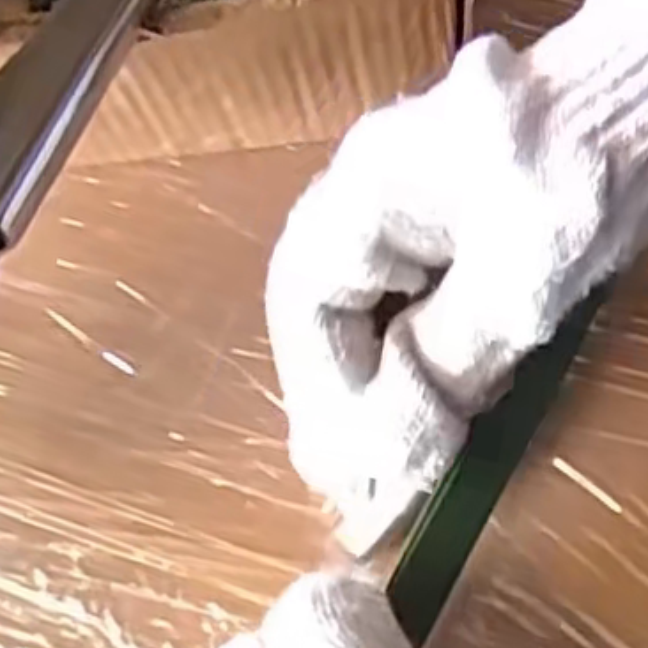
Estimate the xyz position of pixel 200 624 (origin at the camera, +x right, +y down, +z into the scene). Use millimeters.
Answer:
(-32, 80, 317)

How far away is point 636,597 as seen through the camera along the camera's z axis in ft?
0.989

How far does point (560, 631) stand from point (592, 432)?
0.057 meters

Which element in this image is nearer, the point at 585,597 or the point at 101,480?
the point at 585,597

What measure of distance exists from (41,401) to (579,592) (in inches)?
6.73

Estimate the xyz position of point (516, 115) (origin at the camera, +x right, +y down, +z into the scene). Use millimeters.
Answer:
(45, -49, 253)

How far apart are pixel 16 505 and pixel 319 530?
9.0 cm

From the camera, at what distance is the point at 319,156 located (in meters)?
0.390

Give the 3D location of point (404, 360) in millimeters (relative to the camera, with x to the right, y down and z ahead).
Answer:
(20, 9, 279)

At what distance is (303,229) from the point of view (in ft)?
0.967

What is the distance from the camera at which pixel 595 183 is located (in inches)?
9.95

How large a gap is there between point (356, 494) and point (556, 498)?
0.062 m

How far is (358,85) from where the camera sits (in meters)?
0.359

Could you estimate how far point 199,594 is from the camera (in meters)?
0.321

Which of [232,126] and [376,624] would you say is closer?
[376,624]

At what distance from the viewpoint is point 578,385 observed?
1.085ft

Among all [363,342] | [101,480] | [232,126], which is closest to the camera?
[363,342]

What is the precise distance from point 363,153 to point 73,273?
12.8cm

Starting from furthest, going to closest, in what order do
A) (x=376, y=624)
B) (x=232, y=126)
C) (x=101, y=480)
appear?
1. (x=232, y=126)
2. (x=101, y=480)
3. (x=376, y=624)

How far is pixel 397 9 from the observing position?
32.6cm

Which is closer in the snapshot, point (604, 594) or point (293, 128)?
point (604, 594)

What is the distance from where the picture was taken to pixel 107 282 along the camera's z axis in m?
0.372

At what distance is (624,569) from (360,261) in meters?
0.116
